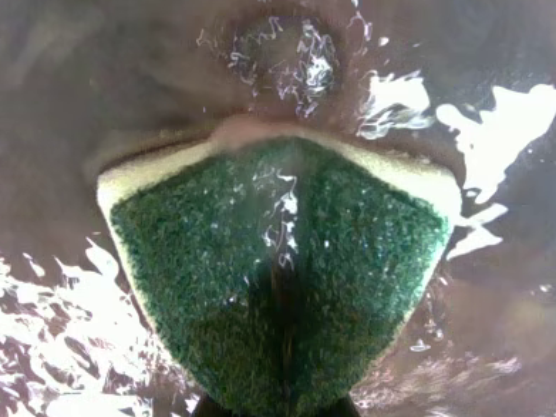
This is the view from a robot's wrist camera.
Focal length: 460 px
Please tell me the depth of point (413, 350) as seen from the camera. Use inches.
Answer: Around 3.9 inches.
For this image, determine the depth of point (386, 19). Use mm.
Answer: Around 79 millimeters.
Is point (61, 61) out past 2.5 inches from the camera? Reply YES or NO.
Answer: YES.
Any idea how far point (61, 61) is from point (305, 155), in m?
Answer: Around 0.047 meters.
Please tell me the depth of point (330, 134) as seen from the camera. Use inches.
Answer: Around 3.2 inches.
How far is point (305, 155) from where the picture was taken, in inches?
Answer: Around 3.1 inches.
